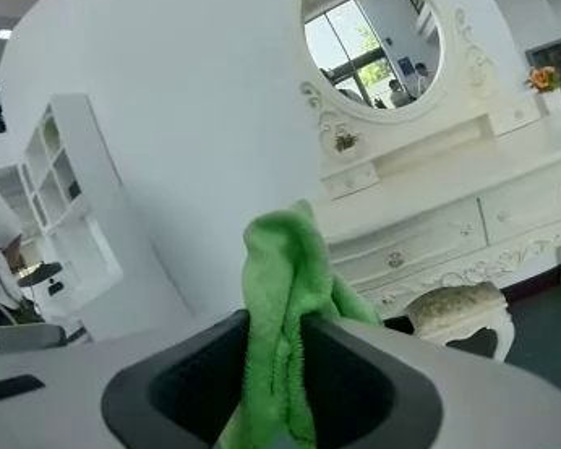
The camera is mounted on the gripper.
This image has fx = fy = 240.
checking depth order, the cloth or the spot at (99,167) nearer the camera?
The cloth
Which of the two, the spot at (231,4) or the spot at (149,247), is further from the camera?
The spot at (149,247)
